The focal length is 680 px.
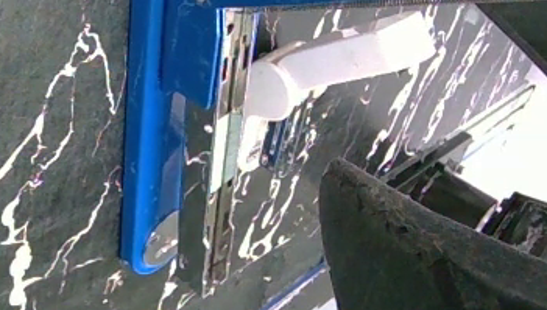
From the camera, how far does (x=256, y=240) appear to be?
39.7cm

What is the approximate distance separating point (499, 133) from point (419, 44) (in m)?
0.632

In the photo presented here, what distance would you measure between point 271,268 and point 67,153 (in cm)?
25.2

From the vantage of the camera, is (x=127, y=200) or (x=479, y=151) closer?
(x=127, y=200)

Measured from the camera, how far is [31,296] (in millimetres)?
243

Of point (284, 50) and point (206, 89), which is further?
point (284, 50)

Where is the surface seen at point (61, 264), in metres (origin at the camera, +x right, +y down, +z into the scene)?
(-0.079, 0.041, 0.247)

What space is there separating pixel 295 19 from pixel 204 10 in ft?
0.354

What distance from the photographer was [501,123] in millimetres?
811

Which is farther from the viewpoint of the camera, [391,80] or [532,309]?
[391,80]

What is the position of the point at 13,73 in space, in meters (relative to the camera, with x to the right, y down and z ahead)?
(-0.072, -0.022, 0.177)

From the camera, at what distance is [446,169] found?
0.636m

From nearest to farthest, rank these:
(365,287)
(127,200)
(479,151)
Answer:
(365,287) → (127,200) → (479,151)

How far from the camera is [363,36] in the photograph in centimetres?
23.9

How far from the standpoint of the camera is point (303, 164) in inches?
15.44

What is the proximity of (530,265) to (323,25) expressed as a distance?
0.780 feet

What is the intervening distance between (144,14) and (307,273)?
0.355 meters

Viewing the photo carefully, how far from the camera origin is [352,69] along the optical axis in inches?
9.69

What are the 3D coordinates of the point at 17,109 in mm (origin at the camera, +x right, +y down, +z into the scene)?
(-74, -13, 186)

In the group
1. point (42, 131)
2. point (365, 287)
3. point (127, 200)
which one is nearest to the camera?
point (365, 287)

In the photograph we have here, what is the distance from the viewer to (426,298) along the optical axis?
0.098 metres

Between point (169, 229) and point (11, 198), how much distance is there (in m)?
0.086

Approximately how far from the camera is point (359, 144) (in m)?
0.455
